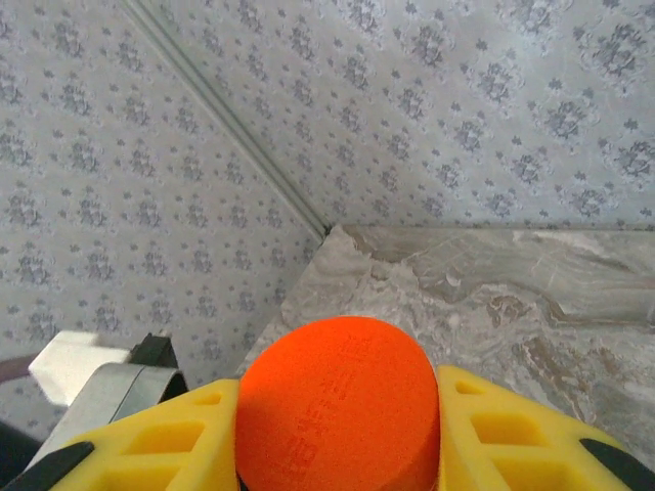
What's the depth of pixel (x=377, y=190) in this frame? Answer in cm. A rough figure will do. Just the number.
73
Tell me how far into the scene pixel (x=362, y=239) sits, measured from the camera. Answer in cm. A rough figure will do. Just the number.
79
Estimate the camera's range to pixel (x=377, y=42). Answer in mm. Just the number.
491
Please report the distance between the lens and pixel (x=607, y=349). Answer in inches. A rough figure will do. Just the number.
16
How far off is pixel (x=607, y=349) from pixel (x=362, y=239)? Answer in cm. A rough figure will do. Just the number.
46
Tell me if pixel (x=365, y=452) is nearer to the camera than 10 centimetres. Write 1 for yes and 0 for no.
1
